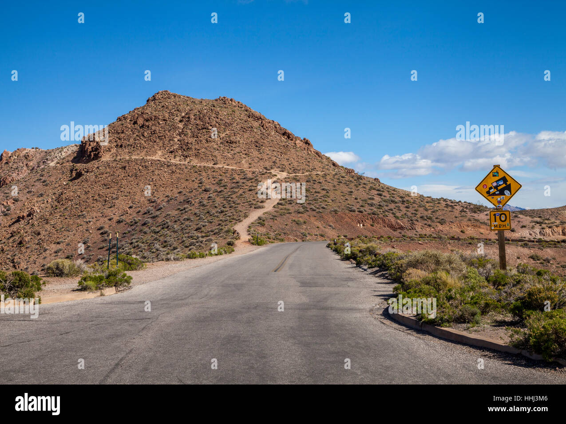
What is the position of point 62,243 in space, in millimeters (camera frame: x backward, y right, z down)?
(-54899, -31764, 4520)

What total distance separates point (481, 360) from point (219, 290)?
8782mm

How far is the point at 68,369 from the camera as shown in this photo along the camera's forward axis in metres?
5.19

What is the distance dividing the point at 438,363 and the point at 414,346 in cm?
91

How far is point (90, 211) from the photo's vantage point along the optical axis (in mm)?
65924

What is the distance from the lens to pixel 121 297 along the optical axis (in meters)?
11.8

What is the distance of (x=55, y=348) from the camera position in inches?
248

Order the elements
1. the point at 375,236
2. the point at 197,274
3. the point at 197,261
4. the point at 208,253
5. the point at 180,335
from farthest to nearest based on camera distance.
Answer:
1. the point at 375,236
2. the point at 208,253
3. the point at 197,261
4. the point at 197,274
5. the point at 180,335

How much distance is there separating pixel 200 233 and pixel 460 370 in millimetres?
43998

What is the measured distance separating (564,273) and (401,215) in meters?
33.8

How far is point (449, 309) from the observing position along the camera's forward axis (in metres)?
7.75

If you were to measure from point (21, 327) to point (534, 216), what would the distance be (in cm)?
7188

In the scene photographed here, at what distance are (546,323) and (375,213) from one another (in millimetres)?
55987

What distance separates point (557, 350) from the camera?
534 centimetres

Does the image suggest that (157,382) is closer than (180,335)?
Yes

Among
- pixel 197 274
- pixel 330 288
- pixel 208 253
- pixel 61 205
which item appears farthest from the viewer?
pixel 61 205

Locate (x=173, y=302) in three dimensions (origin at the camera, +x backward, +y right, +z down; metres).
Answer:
(-10.67, -3.07, 2.54)

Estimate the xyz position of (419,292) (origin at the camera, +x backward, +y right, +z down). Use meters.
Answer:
(-9.55, 3.41, 2.00)

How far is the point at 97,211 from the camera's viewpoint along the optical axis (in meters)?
66.1

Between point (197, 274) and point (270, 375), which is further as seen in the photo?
point (197, 274)

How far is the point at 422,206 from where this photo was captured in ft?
222

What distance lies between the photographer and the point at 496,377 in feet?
16.2

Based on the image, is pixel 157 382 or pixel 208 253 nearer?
pixel 157 382
